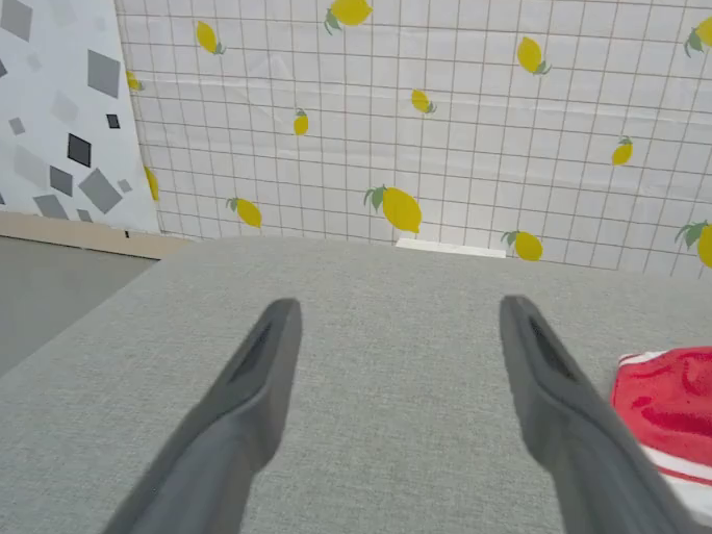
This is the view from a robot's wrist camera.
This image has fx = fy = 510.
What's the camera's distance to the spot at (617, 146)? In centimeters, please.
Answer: The spot at (617, 146) sits about 86.1 cm away.
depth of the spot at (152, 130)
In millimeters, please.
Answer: Its depth is about 1100 mm.
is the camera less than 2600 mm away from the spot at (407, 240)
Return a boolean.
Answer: True
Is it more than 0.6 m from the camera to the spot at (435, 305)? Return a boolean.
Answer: False
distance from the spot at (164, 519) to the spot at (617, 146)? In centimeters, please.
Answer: Roughly 96.1 cm.
